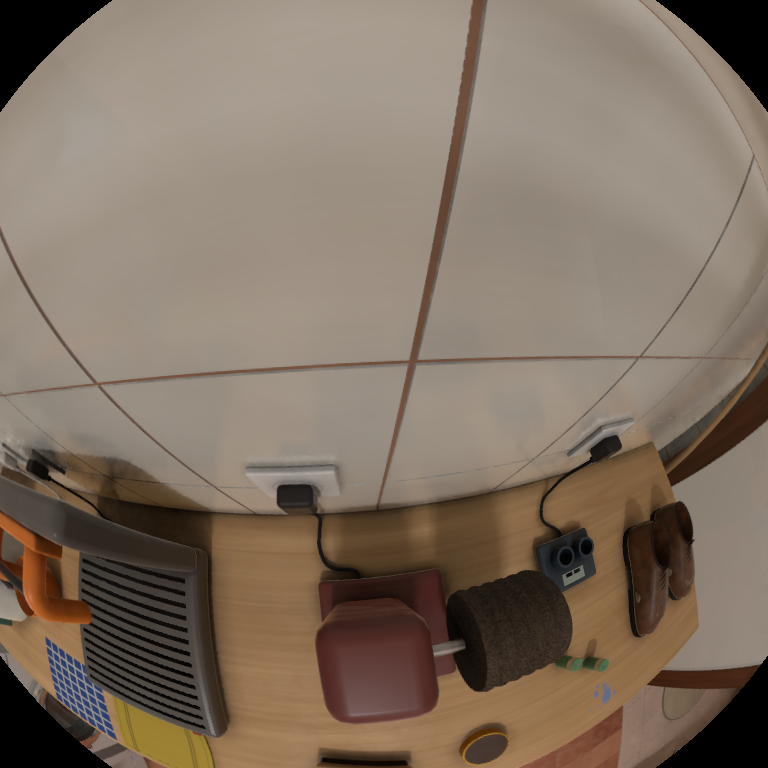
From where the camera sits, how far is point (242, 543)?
1.185 feet

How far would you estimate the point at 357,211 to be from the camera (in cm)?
7.7

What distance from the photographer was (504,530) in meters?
0.40

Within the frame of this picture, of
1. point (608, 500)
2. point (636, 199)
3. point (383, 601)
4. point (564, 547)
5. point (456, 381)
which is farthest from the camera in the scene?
point (608, 500)

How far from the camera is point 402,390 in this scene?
16.0 centimetres

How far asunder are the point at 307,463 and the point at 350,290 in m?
0.17

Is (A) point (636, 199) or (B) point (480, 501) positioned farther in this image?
(B) point (480, 501)

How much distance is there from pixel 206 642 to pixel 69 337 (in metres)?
0.44

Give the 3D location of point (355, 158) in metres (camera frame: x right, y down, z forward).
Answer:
(-0.008, -0.065, 0.063)

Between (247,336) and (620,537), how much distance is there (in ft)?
2.28

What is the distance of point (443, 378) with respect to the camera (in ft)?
0.51

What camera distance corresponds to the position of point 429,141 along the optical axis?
6.0 cm

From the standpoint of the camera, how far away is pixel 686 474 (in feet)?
2.04

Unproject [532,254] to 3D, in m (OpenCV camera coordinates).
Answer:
(0.060, -0.052, 0.095)

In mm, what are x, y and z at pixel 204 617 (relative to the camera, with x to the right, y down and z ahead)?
(-263, 343, 254)

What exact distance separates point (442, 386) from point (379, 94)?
0.471 ft

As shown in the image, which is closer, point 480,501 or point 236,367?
point 236,367

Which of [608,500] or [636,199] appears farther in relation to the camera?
[608,500]

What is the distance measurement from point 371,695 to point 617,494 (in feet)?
1.98

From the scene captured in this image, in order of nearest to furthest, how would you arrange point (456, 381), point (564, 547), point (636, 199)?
1. point (636, 199)
2. point (456, 381)
3. point (564, 547)

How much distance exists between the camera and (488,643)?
159mm

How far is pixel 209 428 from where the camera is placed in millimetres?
170

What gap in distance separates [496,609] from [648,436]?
586 millimetres
